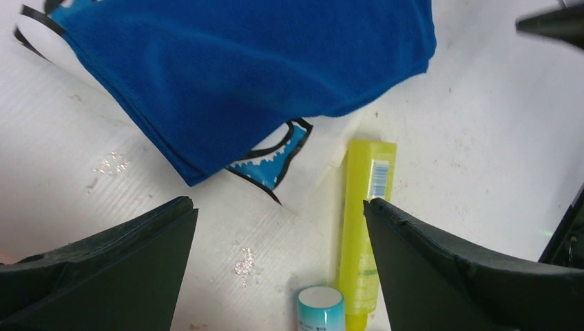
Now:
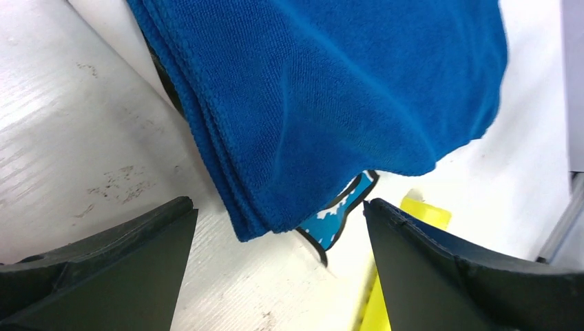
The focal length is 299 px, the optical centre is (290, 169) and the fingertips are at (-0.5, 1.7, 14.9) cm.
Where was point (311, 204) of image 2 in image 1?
[229, 150]
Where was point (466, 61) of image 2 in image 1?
[366, 10]
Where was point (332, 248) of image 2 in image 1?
[278, 188]
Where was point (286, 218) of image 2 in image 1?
[209, 162]
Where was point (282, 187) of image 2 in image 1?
[199, 141]
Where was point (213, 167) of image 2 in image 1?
[149, 136]
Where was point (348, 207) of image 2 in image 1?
[288, 155]
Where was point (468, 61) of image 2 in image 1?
[368, 10]
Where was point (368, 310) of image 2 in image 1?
[344, 232]
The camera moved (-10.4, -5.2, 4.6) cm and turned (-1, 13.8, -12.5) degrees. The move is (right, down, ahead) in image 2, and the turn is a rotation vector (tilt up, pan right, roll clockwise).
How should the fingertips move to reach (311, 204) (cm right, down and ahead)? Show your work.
In image 1: (229, 150)
Lens distortion: small
With the camera's turn undone = (229, 150) rotated by (1, -13.8, 12.5) degrees = (156, 121)
Shift in x = 156 - 311 = -155 px
Pixels from centre = 156 - 290 = -134 px
Depth = (focal length * move right - pixels from centre * move ahead) / shift = (299 * (-10.4) - (-134) * 4.6) / (-155) = (-3109.6 - (-616.4)) / (-155) = -2493.2 / (-155) = 16.1 cm
Right of the camera = (x - centre x) * depth / focal length = (311 - 290) * 16.1 / 299 = 1.1 cm
Down from the camera = (y - centre y) * depth / focal length = (204 - 169) * 16.1 / 299 = 1.9 cm
From the fingertips = (right, down, depth) - fingertips = (1.1, 1.9, 16.1) - (-0.5, 1.7, 14.9) = (1.6, 0.2, 1.2) cm
Would closing now pinch that exact spot? maybe
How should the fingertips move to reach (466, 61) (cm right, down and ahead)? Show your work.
In image 1: (366, 10)
Lens distortion: small
With the camera's turn undone = (366, 10) rotated by (1, -13.8, 12.5) degrees = (325, 22)
Shift in x = 325 - 466 = -141 px
Pixels from centre = 325 - 290 = 35 px
Depth = (focal length * move right - pixels from centre * move ahead) / shift = (299 * (-10.4) - 35 * 4.6) / (-141) = (-3109.6 - 161) / (-141) = -3270.6 / (-141) = 23.2 cm
Right of the camera: about 13.9 cm
Down from the camera: about -8.5 cm
From the fingertips = (right, down, depth) - fingertips = (13.9, -8.5, 23.2) - (-0.5, 1.7, 14.9) = (14.4, -10.2, 8.3) cm
Would closing now pinch that exact spot? no
